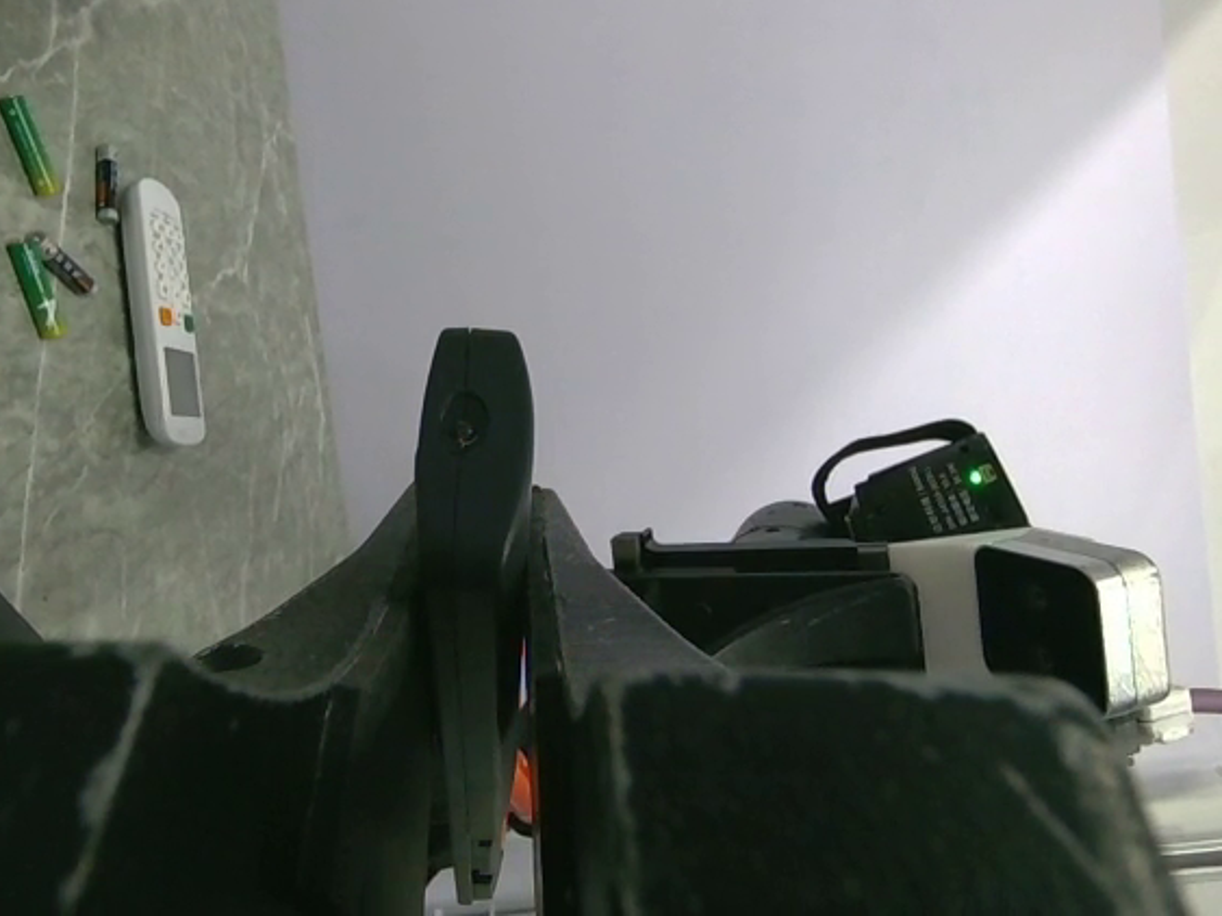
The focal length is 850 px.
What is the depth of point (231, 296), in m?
0.602
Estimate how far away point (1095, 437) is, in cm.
81.4
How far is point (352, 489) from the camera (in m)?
0.847
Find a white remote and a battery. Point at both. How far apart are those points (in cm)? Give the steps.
White remote: at (153, 233), depth ≈ 44.6 cm
Battery: at (14, 107), depth ≈ 36.6 cm
Gap across the image ≈ 4.8 cm
Depth gap = 44.6 - 36.6 = 8.0 cm
Distance = √(gap across the image² + depth gap²) = √(4.8² + 8.0²) = 9.3 cm
